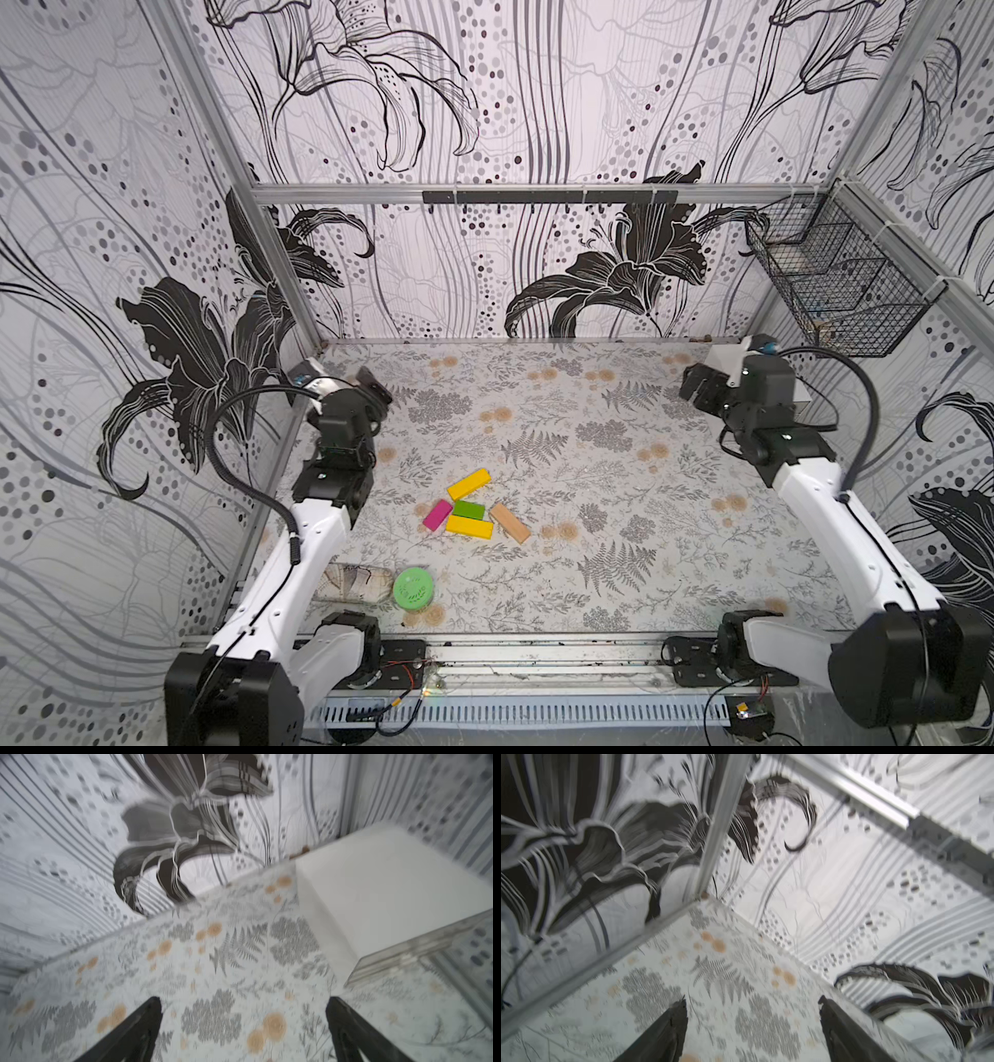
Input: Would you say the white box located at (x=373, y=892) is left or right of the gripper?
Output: right
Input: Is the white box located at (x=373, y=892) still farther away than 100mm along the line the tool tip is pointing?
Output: yes
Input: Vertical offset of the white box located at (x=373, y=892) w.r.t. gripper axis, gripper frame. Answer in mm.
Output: up: 6mm
